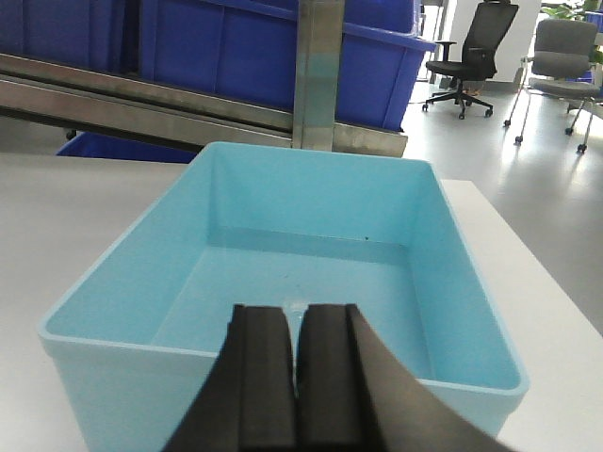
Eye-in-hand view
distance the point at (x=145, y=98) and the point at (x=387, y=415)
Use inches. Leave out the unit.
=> 29.7
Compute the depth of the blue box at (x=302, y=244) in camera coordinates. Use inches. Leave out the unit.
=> 20.5
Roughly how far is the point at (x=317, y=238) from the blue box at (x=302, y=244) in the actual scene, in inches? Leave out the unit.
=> 0.8
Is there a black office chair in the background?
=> Yes, at the upper right.
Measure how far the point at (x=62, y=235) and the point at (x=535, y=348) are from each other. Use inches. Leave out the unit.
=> 18.9
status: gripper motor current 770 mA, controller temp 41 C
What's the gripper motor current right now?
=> 770 mA
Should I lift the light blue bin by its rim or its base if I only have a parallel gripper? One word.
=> Rim
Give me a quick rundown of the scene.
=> An open light blue plastic bin sits on a pale surface in front of the dark gripper fingers. Behind it are darker blue containers by a metal frame. A couple of office chairs stand on the grey floor in the upper right.
